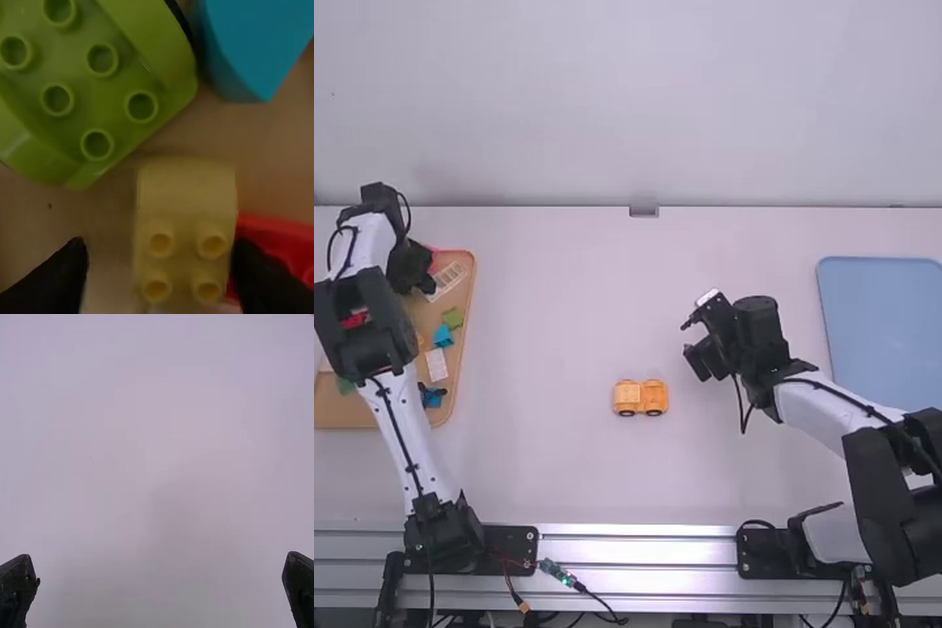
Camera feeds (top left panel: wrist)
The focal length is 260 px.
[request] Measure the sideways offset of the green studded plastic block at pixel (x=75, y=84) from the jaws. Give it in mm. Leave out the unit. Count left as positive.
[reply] 23
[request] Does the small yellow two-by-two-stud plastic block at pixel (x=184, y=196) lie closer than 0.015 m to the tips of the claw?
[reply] No
